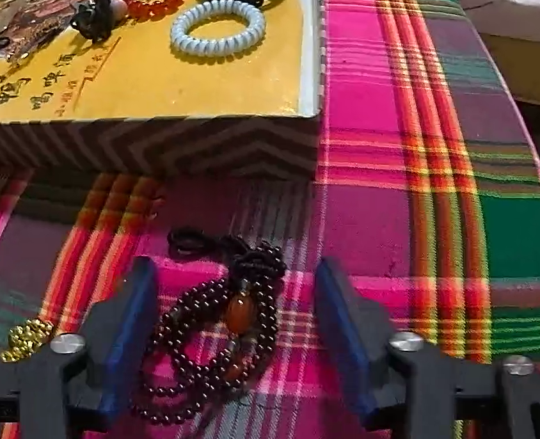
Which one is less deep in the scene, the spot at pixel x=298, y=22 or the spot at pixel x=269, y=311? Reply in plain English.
Between the spot at pixel x=298, y=22 and the spot at pixel x=269, y=311, the one more in the foreground is the spot at pixel x=269, y=311.
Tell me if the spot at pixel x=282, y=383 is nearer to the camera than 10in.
Yes.
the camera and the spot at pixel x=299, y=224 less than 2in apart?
No.
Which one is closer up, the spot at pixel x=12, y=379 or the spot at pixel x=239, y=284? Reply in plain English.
Comparing the spot at pixel x=12, y=379 with the spot at pixel x=239, y=284, the nearer to the camera is the spot at pixel x=12, y=379.
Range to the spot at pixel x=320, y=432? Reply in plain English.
Seen from the camera, the spot at pixel x=320, y=432 lies at a depth of 4.1in.
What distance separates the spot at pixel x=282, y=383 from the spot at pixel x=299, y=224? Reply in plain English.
Between the spot at pixel x=282, y=383 and the spot at pixel x=299, y=224, the distance is 2.2in.
